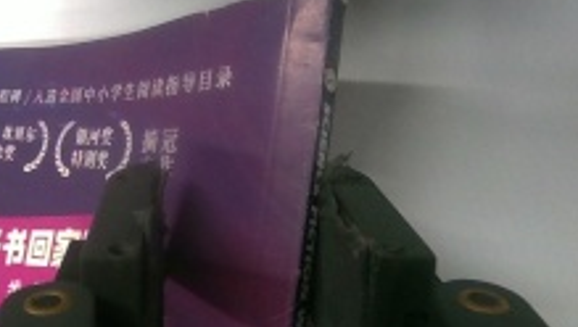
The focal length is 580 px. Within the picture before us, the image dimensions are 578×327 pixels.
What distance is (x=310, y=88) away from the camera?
0.312 ft

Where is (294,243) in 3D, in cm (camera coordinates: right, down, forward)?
(0.0, 1.3, 9.2)

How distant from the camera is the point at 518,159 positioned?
110 mm

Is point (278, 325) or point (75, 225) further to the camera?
point (75, 225)

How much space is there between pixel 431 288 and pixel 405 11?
68 millimetres

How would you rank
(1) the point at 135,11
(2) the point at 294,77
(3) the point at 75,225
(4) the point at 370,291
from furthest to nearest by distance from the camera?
1. (1) the point at 135,11
2. (3) the point at 75,225
3. (2) the point at 294,77
4. (4) the point at 370,291

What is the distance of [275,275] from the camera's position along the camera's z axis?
0.09m

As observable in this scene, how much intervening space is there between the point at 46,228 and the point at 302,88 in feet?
0.25

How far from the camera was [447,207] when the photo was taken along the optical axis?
11.3 centimetres

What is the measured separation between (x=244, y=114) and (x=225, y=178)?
12 mm

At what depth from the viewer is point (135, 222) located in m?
0.08

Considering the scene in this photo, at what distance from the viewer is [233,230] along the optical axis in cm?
9.8

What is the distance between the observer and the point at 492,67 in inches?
4.52

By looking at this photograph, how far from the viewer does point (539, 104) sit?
0.11m

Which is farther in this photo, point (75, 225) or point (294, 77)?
point (75, 225)

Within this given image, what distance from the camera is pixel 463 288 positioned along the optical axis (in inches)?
2.91

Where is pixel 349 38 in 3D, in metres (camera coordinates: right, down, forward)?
(0.012, -0.027, 0.127)

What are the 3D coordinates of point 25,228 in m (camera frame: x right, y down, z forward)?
(-0.068, 0.017, 0.138)

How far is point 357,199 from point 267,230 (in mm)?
16

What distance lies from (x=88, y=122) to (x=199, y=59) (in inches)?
1.48

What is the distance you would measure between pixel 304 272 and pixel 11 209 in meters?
0.09

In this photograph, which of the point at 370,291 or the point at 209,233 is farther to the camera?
the point at 209,233

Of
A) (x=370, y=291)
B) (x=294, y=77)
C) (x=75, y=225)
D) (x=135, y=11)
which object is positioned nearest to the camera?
(x=370, y=291)
